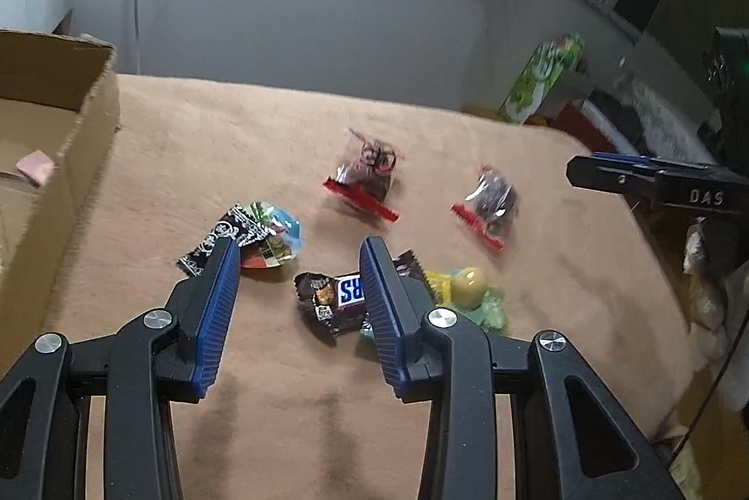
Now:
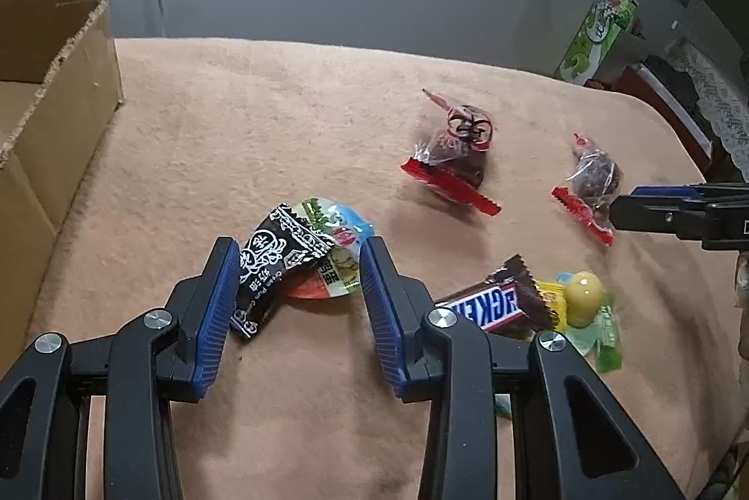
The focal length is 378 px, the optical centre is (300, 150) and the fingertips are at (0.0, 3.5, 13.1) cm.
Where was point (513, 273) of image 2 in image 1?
[405, 264]
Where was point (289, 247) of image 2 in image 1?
[240, 233]
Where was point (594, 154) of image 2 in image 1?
[493, 179]
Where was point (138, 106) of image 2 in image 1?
[132, 131]
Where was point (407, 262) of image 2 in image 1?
[324, 252]
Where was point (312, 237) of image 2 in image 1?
[255, 227]
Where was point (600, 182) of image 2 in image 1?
[495, 202]
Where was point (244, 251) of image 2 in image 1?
[210, 235]
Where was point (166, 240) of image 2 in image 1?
[155, 228]
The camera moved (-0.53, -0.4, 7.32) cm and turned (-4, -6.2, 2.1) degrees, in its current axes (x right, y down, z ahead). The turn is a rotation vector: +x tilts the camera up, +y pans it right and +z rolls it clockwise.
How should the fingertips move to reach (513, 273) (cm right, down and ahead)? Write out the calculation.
Same point in image 1: (405, 264)
Lens distortion: too large to triangulate
Depth ≈ 14.7 cm
Right of the camera ≈ 9.8 cm
Down from the camera ≈ 5.7 cm
Offset = (right, down, depth) − fingertips = (9.8, 5.7, 14.7) − (0.0, 3.5, 13.1) = (9.8, 2.2, 1.6) cm
Is that point where the fingertips would close? no
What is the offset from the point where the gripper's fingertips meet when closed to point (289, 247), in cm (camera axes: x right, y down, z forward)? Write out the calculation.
Same point in image 1: (240, 233)
Lens distortion: small
With the camera's turn undone = (240, 233) rotated by (4, 6.2, -2.1) degrees = (284, 206)
Disparity in y = 206 − 247 = -41 px
Pixels from centre = 206 − 150 = 56 px
Depth = (focal length × move down − pixels from centre × move ahead) / disparity = (378 × (-0.4) − 56 × 7.32) / (-41) = (-151.2 − 409.92) / (-41) = -561.12 / (-41) = 13.7 cm
Right of the camera = (x − centre x) × depth / focal length = (289 − 300) × 13.7 / 378 = -0.4 cm
Down from the camera = (y − centre y) × depth / focal length = (247 − 150) × 13.7 / 378 = 3.5 cm
Offset = (right, down, depth) − fingertips = (-0.4, 3.5, 13.7) − (0.0, 3.5, 13.1) = (-0.4, 0.0, 0.6) cm
Is that point where the fingertips would close? maybe
